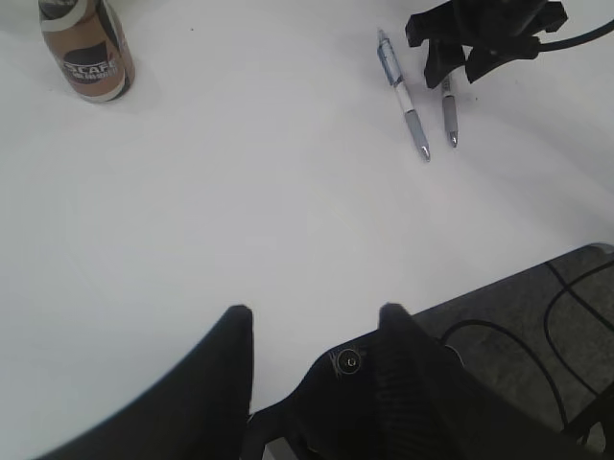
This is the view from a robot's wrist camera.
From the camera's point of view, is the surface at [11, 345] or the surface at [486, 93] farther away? surface at [486, 93]
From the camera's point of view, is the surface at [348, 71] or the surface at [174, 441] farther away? surface at [348, 71]
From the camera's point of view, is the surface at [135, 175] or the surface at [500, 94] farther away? surface at [500, 94]
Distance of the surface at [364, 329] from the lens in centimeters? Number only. 42.3
